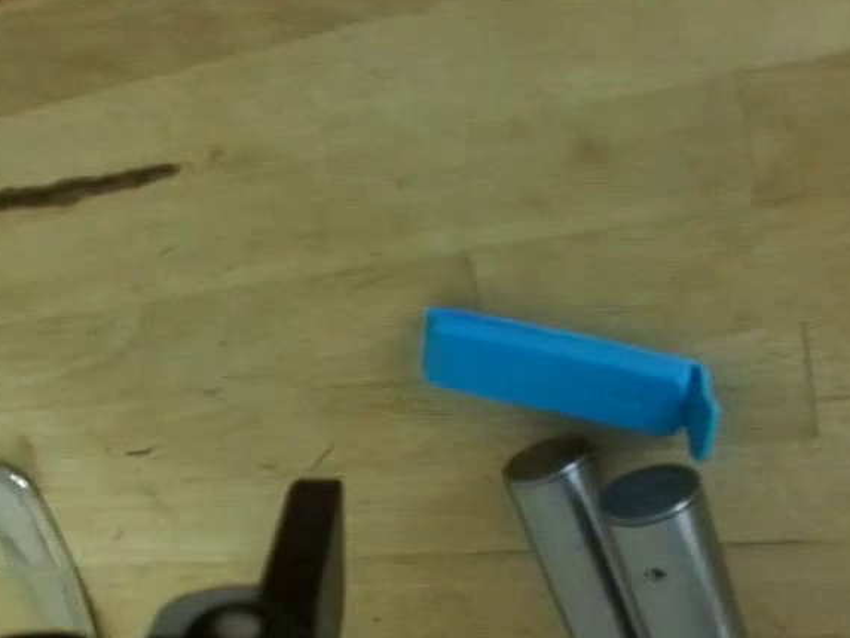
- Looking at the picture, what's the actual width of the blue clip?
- around 1.6 centimeters
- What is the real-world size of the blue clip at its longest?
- around 5.9 centimeters
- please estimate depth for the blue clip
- around 21.0 centimeters
